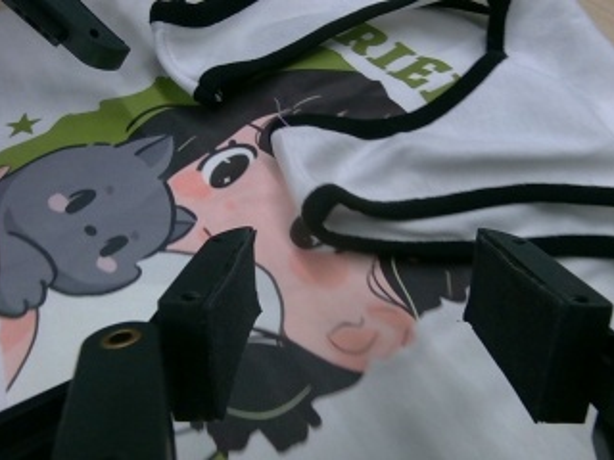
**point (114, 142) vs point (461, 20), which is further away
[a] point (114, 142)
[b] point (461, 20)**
b

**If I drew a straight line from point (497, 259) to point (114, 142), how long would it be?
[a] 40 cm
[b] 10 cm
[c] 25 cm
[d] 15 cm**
d

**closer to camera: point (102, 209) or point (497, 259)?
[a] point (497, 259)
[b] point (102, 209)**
a

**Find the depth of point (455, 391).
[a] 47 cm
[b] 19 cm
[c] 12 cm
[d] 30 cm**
c

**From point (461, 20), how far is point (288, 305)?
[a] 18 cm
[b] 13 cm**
a

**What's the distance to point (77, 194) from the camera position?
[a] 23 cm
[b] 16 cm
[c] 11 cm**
b

